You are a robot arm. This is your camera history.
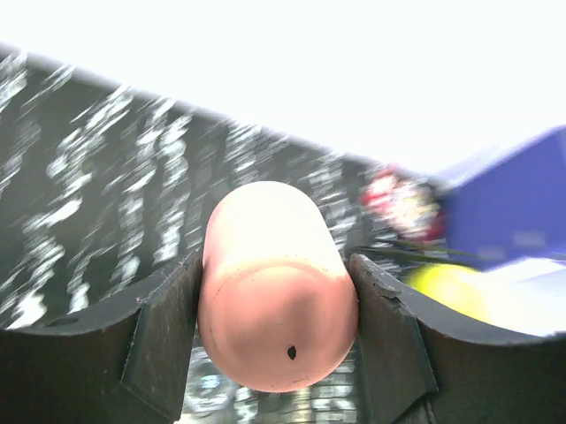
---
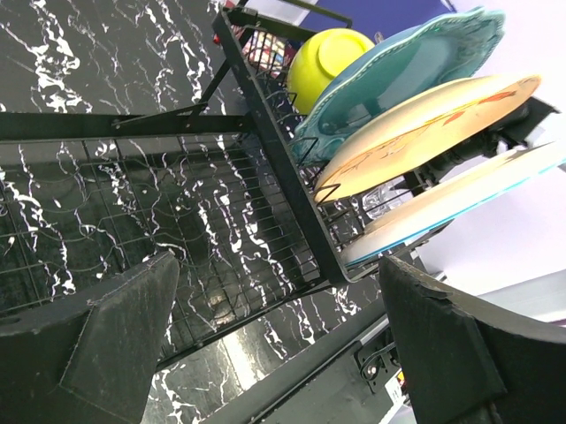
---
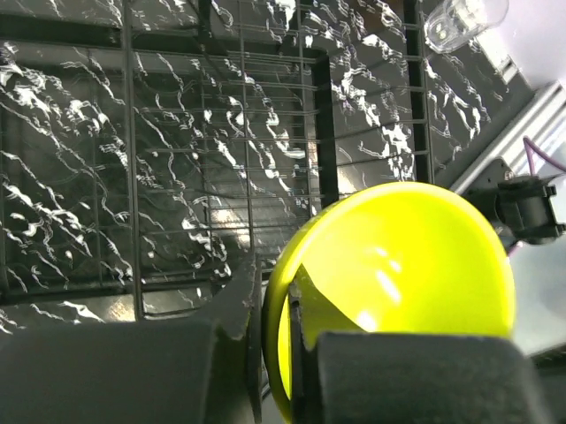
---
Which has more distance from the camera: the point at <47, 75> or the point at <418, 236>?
The more distant is the point at <47, 75>.
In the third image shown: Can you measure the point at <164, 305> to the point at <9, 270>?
About 17.1 centimetres, straight-line.
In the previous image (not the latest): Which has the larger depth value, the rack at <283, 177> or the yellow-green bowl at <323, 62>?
The yellow-green bowl, by depth.
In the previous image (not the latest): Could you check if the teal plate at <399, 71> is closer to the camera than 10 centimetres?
no
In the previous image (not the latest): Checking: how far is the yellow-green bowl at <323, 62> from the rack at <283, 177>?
Estimated: 14.0 centimetres.
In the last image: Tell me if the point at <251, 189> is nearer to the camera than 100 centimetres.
yes
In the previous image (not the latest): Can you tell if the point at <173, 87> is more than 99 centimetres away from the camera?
no
